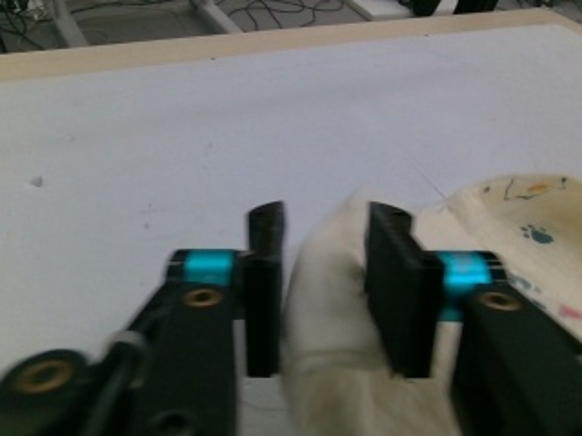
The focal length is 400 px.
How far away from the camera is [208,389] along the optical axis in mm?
50

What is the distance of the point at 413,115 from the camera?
0.263 metres

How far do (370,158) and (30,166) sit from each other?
6.88 inches

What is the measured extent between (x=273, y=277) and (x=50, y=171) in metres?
0.158

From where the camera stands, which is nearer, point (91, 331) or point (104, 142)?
point (91, 331)

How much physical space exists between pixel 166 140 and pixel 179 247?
73mm

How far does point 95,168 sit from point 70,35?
1533 millimetres

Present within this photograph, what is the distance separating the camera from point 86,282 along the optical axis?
15.0cm

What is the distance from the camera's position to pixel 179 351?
5.6 cm

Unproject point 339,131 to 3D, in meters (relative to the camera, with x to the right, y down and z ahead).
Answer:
(0.029, -0.052, 0.239)

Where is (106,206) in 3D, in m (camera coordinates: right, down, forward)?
(-0.083, -0.005, 0.176)

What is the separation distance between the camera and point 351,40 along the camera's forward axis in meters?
0.327

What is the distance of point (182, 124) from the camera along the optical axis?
223mm

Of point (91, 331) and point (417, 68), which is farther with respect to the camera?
point (417, 68)

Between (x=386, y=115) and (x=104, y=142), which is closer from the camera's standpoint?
(x=104, y=142)

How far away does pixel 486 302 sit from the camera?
70 millimetres

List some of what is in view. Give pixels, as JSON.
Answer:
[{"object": "cloth", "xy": [324, 300]}]

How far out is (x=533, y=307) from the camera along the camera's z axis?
0.068 metres
